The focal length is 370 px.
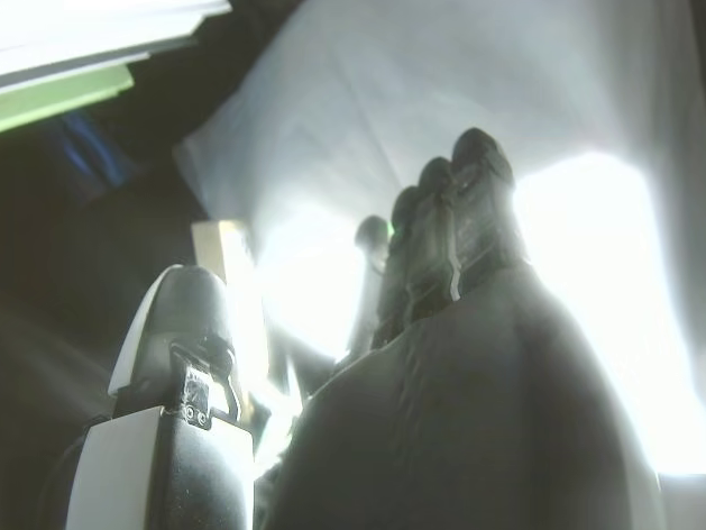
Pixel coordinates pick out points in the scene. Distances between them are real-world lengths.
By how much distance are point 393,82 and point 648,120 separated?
0.578 ft

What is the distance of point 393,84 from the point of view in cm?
29.4

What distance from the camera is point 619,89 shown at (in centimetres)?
21.6

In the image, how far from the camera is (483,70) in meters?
0.253

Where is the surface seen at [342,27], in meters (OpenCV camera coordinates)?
(-0.007, -0.184, 0.296)

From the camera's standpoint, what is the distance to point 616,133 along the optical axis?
227 mm

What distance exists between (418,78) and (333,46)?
0.078 metres

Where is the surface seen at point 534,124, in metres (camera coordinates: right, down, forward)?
(0.124, -0.096, 0.250)

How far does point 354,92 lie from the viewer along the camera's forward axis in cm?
31.7

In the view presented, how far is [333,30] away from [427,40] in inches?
3.18

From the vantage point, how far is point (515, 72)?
0.241 m

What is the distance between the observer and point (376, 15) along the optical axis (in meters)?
0.277

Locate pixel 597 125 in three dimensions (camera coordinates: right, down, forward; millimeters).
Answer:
(157, -90, 231)

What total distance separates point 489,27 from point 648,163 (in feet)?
0.445

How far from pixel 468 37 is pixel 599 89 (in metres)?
0.091

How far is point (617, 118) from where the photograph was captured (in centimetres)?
22.3

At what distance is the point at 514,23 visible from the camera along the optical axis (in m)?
0.230
